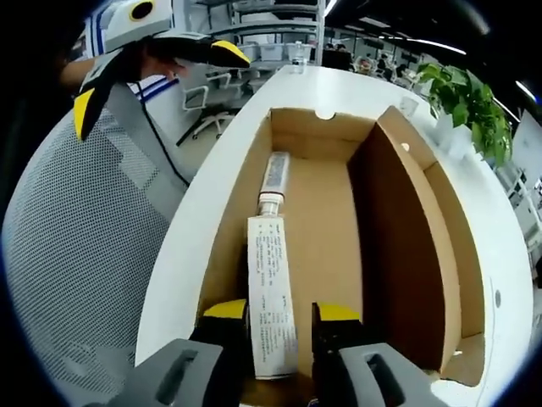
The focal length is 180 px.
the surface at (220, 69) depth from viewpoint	160.0 cm
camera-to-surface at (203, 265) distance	18.3 cm
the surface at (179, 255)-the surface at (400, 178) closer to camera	the surface at (400, 178)
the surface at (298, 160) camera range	26.8 cm
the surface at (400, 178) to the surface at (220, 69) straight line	250.1 cm
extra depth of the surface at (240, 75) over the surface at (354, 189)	194.8 cm
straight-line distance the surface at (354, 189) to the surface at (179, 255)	24.7 cm
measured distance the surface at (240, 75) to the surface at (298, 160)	301.7 cm
